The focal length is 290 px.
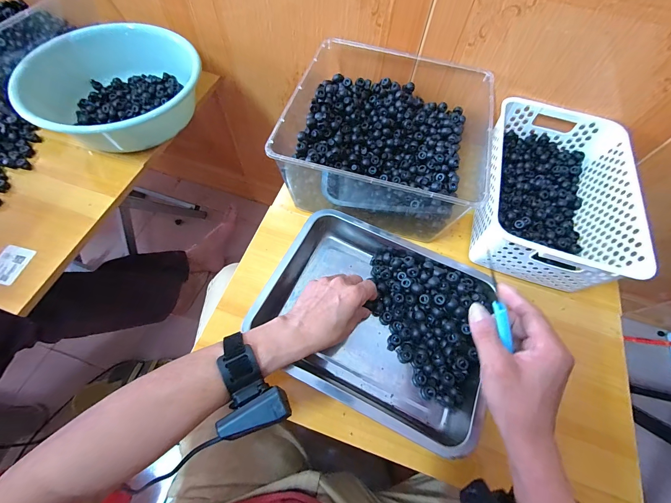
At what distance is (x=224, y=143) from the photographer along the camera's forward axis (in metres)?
0.896

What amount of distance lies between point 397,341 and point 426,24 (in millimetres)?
498

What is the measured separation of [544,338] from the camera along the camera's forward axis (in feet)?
0.847

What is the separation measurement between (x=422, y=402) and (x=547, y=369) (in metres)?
0.185

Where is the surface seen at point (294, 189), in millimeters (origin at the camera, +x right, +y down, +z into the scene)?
(-67, -101, 475)

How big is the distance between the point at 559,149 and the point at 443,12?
1.055 feet

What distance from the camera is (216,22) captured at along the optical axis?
1.914 feet

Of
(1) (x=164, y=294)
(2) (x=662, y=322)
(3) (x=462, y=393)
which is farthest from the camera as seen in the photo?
(2) (x=662, y=322)

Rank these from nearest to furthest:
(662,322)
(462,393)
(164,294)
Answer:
1. (462,393)
2. (164,294)
3. (662,322)

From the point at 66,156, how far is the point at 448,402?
81.3cm

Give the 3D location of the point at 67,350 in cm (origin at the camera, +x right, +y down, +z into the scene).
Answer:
(-77.2, 28.6, 83.6)

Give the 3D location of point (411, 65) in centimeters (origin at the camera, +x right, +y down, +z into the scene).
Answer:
(13.9, -33.6, 52.5)

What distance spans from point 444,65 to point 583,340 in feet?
1.664

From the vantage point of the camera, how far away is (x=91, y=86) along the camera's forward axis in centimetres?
60.3

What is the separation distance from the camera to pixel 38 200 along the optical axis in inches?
19.60

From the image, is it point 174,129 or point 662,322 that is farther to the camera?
point 662,322

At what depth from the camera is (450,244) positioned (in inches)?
19.76

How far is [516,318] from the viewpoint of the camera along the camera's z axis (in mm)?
293

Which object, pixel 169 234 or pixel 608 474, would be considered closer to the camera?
pixel 608 474

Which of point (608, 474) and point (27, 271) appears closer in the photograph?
point (608, 474)

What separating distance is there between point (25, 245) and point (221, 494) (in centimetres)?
48.1

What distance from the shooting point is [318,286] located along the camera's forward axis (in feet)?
1.210

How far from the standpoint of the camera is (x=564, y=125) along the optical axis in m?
0.517
